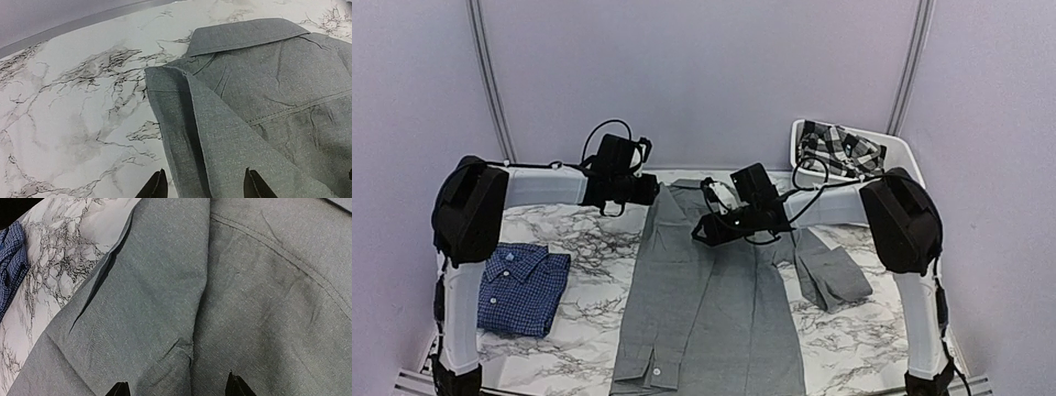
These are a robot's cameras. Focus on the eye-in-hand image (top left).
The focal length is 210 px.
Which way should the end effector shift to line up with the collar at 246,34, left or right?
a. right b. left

a

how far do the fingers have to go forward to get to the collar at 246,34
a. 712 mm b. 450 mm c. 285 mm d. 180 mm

d

